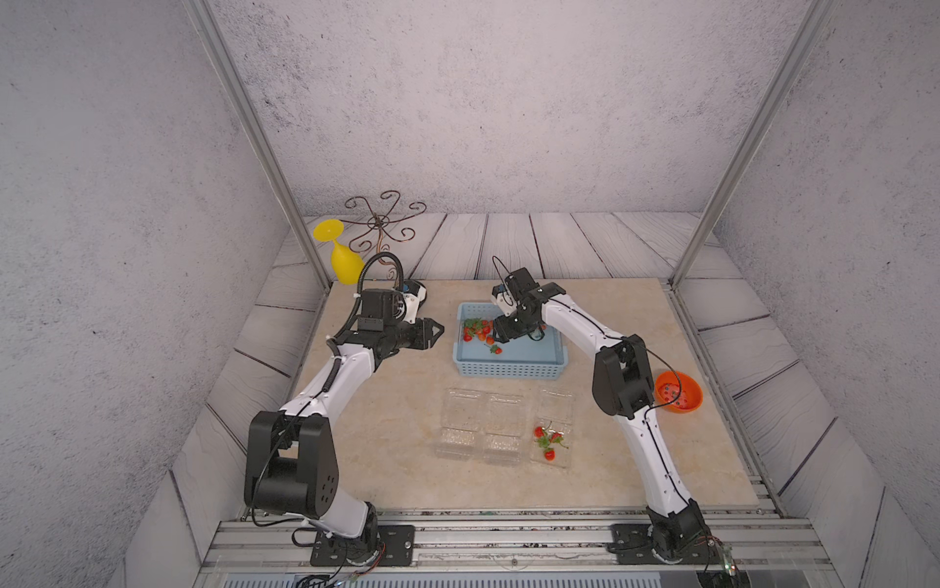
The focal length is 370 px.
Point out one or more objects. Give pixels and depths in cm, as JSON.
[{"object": "yellow plastic wine glass", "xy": [343, 261], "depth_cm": 95.4}, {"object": "bronze wire glass rack", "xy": [380, 223], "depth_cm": 93.9}]
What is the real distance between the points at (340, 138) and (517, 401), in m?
0.794
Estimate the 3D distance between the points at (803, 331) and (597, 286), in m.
0.552
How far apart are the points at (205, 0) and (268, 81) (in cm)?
15.0
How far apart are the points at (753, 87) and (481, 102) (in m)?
0.613
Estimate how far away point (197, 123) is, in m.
0.717
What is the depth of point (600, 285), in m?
1.236
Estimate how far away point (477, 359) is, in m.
1.064
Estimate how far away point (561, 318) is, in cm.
72.9
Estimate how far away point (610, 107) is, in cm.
86.6
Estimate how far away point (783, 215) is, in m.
0.829
